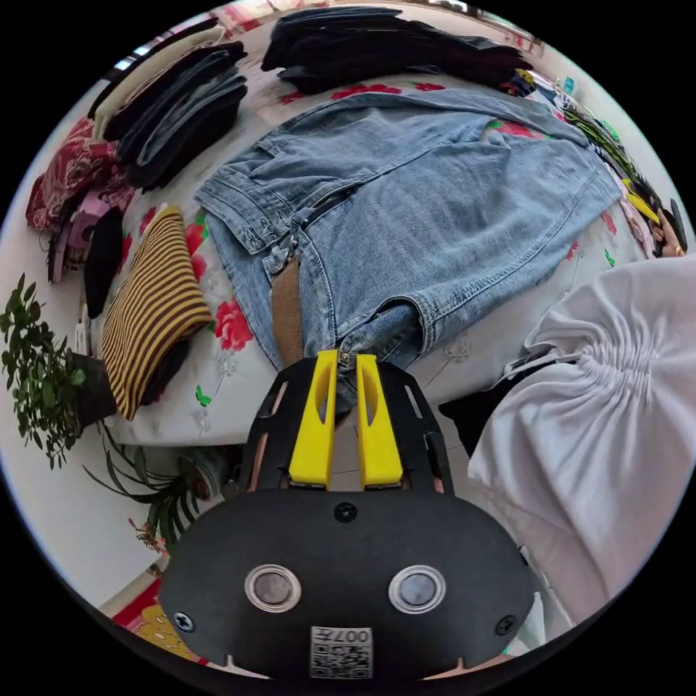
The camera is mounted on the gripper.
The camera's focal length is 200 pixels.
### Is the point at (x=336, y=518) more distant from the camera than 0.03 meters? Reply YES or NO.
YES

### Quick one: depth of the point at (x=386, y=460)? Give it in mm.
Roughly 67 millimeters

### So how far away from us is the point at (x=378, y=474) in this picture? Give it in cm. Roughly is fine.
Roughly 6 centimeters

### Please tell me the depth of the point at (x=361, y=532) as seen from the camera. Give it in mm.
Roughly 41 millimeters

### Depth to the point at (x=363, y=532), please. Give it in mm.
Roughly 41 millimeters

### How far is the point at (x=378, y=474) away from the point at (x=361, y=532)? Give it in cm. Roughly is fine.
Roughly 2 centimeters

